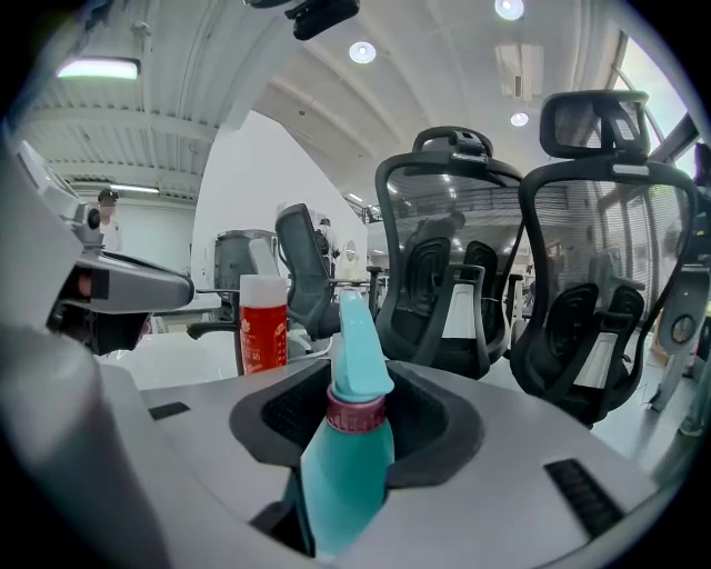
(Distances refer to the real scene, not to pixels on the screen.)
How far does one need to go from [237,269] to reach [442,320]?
1.63 metres

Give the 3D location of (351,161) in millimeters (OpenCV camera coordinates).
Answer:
(-185, -4539, 5706)

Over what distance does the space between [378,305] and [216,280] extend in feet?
5.86

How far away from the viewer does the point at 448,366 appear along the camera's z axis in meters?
0.43

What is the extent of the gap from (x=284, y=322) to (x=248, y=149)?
113.65 inches

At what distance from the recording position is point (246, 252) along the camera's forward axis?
1355 millimetres

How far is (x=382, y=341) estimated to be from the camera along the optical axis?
538 mm

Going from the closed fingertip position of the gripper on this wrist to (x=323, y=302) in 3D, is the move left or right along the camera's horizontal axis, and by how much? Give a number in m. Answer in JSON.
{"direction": "left", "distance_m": 0.144}

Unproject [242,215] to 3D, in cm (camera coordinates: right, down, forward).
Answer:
(-152.1, -85.8, 191.3)

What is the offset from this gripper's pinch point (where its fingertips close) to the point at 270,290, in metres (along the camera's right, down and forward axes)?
(-0.093, -0.040, 0.075)

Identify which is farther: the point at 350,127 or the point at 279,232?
the point at 350,127

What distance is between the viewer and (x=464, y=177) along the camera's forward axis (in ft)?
1.30

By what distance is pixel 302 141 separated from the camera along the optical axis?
4490 millimetres

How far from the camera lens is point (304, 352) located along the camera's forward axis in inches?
49.28

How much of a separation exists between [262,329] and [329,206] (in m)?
3.96

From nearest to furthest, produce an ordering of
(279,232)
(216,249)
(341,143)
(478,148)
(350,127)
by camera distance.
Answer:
(478,148) → (279,232) → (216,249) → (350,127) → (341,143)

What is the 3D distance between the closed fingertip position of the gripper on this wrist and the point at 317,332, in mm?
689

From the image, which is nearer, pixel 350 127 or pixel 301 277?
pixel 301 277

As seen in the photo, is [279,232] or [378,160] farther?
[378,160]

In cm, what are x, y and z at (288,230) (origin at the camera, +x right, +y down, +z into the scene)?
(-36.4, -25.9, 84.2)

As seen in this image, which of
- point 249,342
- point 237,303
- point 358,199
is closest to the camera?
point 249,342

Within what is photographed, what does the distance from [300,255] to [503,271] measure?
89.8 cm

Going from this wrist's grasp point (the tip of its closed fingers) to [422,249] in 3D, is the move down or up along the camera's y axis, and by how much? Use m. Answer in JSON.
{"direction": "up", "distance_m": 0.146}

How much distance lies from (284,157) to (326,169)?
351.5 cm

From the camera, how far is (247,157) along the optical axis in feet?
5.94

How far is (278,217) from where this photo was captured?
84.6 cm

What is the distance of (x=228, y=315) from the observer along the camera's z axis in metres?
1.32
